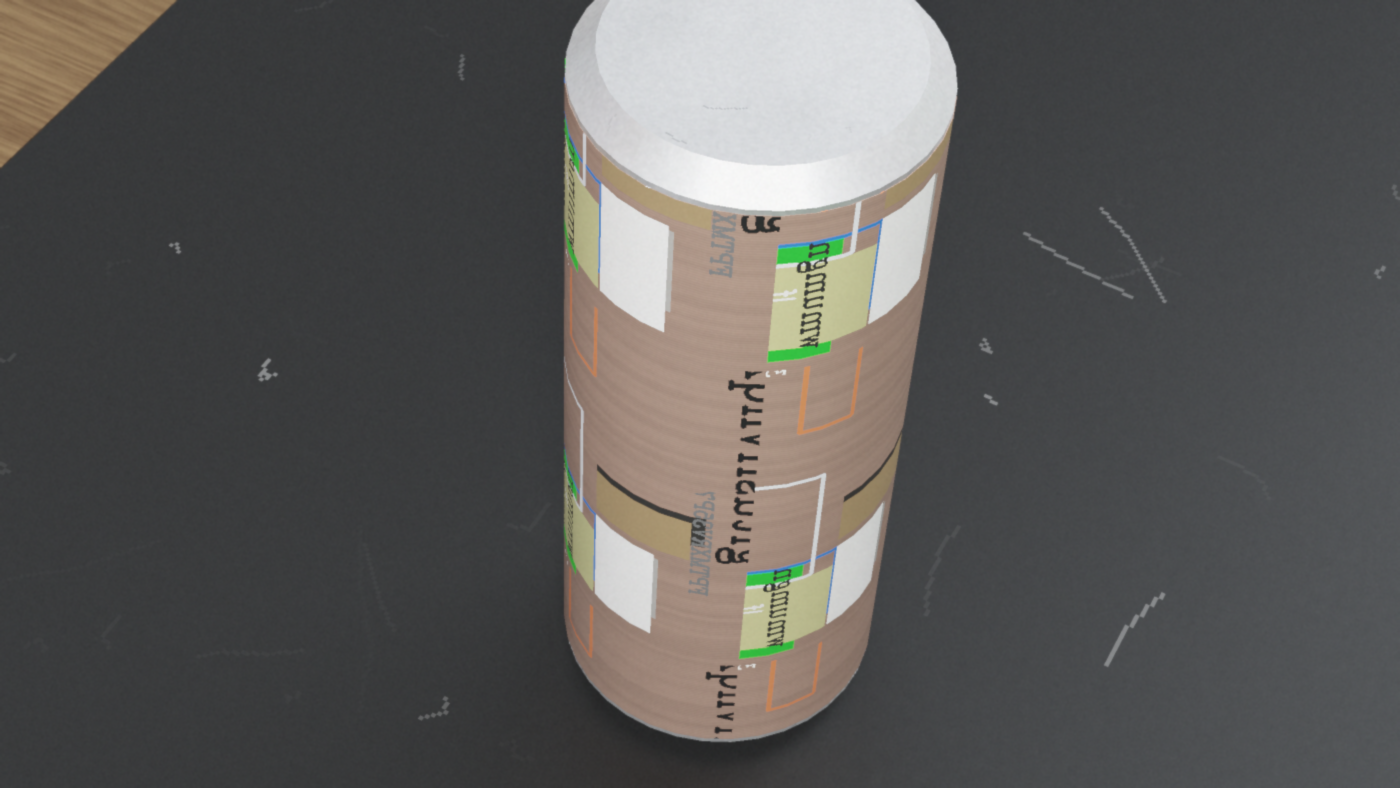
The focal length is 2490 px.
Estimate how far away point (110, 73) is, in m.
0.520
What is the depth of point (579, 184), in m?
0.338
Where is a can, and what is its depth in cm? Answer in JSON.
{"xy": [740, 342], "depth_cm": 33.9}
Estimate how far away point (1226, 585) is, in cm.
44.6
